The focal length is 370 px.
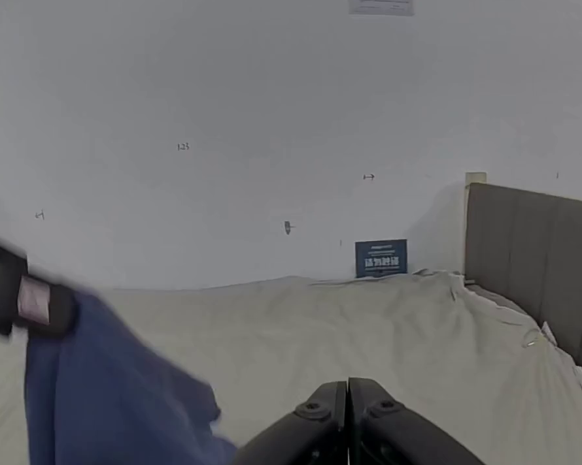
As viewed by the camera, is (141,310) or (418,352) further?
(141,310)

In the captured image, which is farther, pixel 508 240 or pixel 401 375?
pixel 508 240

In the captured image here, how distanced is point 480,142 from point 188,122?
3.261ft

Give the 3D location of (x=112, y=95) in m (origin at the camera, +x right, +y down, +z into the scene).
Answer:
(-0.645, -0.470, 1.171)

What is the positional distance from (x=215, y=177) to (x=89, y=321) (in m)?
1.036

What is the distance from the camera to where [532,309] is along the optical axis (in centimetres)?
67.3

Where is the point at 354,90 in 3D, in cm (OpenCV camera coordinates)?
(19.4, -46.1, 113.1)

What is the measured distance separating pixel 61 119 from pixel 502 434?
1.557m

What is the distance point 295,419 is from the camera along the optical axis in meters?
0.084

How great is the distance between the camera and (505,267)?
0.811 m

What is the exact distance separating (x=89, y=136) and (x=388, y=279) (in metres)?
1.153

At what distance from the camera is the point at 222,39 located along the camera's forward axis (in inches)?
44.07

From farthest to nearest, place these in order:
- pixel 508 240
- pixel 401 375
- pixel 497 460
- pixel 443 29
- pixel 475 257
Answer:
pixel 443 29 > pixel 475 257 > pixel 508 240 > pixel 401 375 > pixel 497 460

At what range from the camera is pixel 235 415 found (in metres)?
0.549

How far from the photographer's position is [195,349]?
77.0 centimetres

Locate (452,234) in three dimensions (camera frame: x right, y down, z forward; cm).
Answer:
(55.5, 1.0, 120.1)

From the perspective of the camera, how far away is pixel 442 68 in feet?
3.591

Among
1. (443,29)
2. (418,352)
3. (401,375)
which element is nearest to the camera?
(401,375)

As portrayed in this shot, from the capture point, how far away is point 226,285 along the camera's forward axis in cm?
127.5

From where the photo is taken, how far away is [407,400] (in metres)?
0.530

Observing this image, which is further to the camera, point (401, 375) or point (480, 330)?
point (480, 330)

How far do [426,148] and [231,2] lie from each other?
83.0 cm

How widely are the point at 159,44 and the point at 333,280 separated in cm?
99.1
